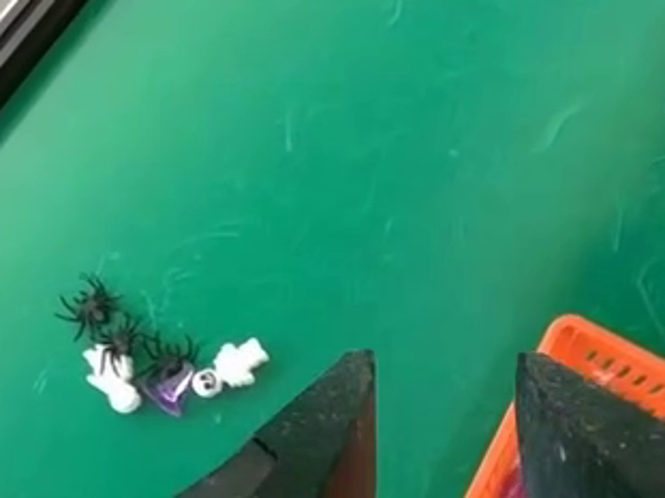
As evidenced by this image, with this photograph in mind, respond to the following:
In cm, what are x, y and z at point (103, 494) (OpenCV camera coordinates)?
(-10.3, 11.1, 31.9)

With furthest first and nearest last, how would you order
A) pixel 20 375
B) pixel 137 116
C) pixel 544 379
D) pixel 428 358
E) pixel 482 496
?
pixel 137 116
pixel 20 375
pixel 428 358
pixel 482 496
pixel 544 379

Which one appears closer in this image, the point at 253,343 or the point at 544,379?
the point at 544,379

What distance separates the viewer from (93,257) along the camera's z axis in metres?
0.358

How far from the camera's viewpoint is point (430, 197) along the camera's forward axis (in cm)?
34.7

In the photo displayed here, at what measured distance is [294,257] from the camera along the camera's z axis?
34.5cm

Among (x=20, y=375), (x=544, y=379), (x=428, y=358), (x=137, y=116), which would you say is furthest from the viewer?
(x=137, y=116)

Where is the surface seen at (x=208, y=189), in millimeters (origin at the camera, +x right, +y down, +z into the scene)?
(-63, -31, 363)

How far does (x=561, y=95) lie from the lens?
35.7cm

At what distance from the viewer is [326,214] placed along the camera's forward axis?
1.150ft

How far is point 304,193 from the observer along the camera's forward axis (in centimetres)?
35.5

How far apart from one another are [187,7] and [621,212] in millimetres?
263

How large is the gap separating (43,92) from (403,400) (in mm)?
258

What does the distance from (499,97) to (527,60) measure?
27mm

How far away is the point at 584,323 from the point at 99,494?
0.743 feet

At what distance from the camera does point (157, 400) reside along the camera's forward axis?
32.2 cm

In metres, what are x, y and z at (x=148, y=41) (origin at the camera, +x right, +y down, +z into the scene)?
(-0.102, -0.116, 0.396)

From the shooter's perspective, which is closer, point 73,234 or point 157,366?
point 157,366

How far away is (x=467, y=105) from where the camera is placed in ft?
1.186

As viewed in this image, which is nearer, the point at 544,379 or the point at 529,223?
the point at 544,379

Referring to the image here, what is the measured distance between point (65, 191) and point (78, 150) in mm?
24

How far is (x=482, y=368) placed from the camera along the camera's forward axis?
1.038 feet

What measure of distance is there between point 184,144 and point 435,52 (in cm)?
14.3
